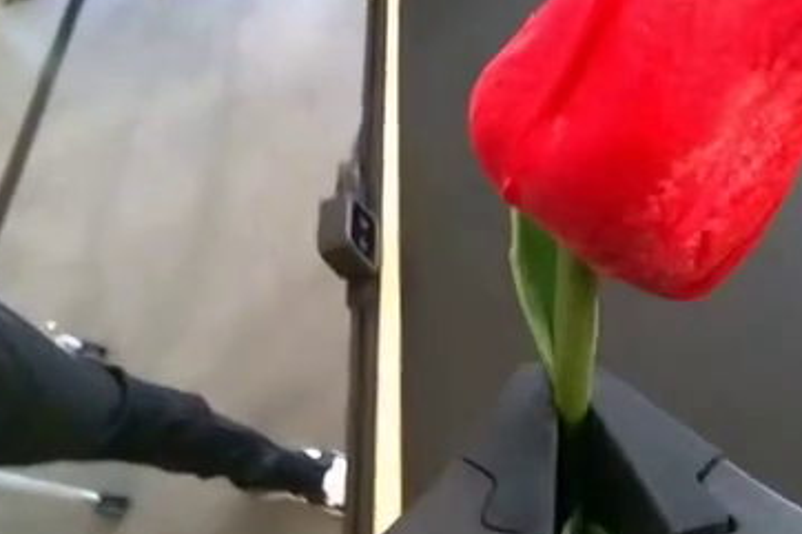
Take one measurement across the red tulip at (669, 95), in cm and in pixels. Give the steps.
Actual size ~ 3.6 cm
Edge pixels: (545, 1), (790, 188)
Size in pixels = sqrt((790 - 545)**2 + (188 - 1)**2) = 308 px
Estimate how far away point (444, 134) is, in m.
0.607
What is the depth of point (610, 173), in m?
0.078
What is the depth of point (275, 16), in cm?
230.2
